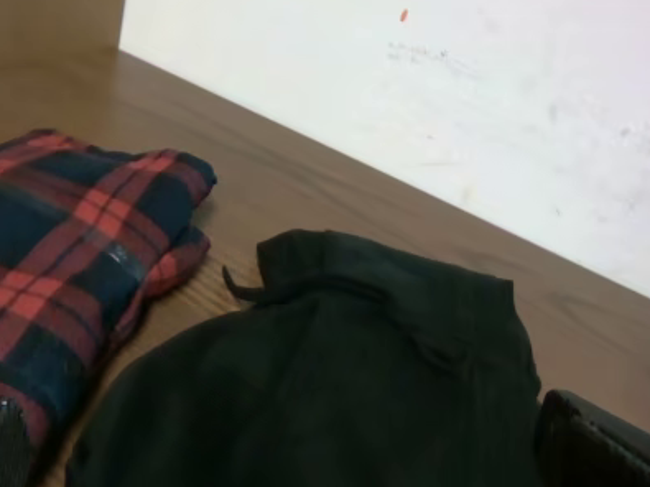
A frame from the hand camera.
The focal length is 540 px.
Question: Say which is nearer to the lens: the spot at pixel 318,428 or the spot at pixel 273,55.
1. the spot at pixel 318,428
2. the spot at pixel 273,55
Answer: 1

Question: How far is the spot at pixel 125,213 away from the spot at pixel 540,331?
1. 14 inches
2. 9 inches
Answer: 1

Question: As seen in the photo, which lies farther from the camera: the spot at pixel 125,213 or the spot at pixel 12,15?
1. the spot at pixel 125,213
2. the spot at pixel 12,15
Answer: 2

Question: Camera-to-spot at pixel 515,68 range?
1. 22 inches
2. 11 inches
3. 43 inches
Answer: 1

